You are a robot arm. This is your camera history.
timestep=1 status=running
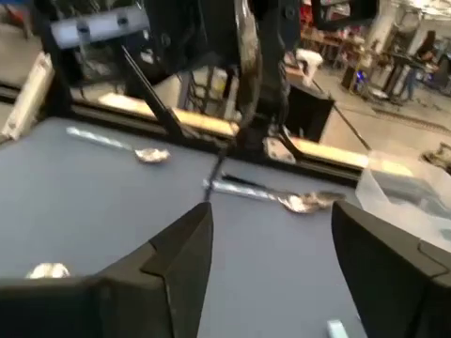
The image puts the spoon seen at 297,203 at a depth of 47.0 cm.
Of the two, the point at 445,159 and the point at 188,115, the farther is the point at 445,159.
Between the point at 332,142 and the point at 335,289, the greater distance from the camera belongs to the point at 332,142.
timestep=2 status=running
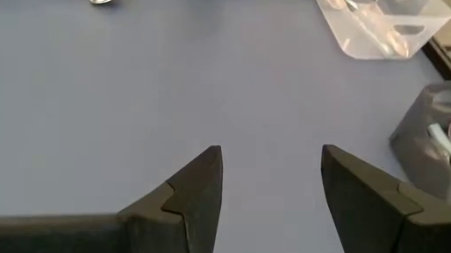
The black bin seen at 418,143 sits 29.6 cm from the camera.
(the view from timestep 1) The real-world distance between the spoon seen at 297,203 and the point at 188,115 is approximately 33.7 cm.
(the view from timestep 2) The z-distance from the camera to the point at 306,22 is 47.6 cm.
